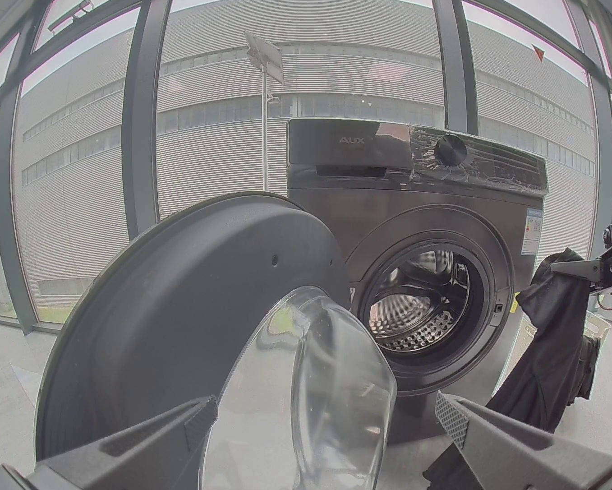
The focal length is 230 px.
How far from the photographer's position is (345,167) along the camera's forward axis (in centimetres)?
39.4

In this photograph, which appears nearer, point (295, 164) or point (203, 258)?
point (203, 258)

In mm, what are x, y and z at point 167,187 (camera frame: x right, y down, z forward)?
(-675, -297, 1064)

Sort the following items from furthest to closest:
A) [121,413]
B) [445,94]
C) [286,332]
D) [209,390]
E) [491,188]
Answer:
[445,94], [491,188], [286,332], [209,390], [121,413]

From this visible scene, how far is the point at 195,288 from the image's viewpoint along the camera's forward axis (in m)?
0.107

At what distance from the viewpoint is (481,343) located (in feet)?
1.517

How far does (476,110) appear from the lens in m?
0.839

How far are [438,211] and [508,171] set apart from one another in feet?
0.645

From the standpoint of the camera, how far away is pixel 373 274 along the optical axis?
1.438 ft

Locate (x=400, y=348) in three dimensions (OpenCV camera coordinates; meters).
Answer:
(0.259, 0.280, 0.569)

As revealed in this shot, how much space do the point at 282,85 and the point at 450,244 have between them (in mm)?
999

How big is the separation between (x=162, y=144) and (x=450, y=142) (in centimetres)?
120.6

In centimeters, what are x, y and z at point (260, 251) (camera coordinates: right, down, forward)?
(-3.0, 0.4, 15.6)

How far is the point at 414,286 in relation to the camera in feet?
2.436

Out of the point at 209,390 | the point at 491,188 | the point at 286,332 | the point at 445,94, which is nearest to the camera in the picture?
the point at 209,390

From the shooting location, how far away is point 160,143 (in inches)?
40.51

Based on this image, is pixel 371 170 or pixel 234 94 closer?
pixel 371 170

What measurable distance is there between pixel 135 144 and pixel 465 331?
1.413 meters

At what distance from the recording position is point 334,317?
0.761 ft

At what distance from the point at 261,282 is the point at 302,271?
0.219 ft

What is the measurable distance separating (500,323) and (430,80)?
1143 mm

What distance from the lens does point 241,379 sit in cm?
13.3

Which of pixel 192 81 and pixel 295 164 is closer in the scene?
pixel 295 164
